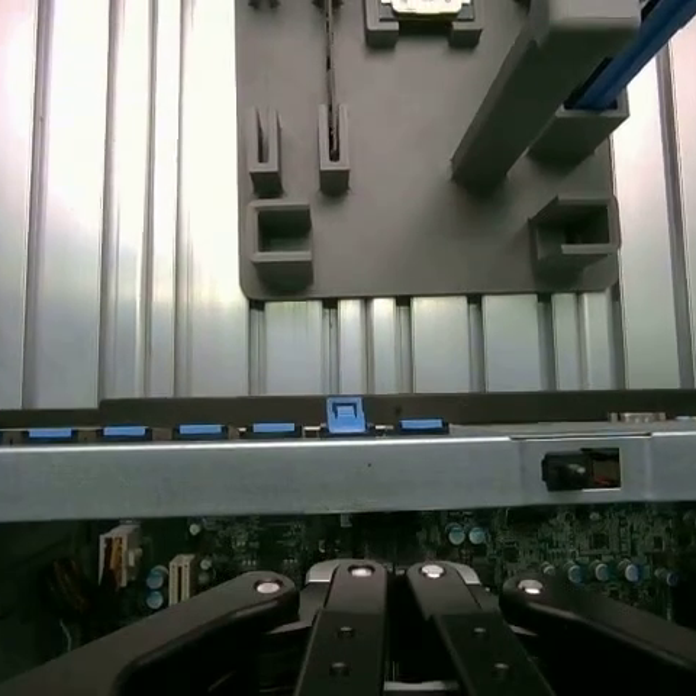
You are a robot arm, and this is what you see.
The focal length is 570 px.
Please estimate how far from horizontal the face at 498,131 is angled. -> 89°.
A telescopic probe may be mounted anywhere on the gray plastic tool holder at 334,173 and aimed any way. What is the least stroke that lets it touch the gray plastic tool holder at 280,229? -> 0.02 m.
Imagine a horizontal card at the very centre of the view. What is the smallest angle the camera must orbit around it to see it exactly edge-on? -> 82°.
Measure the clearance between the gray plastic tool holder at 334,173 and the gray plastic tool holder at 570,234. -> 0.10 m.
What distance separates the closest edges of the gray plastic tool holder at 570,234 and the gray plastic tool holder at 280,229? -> 0.12 m.
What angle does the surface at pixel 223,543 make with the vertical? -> 88°.
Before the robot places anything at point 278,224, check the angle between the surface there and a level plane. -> 83°.
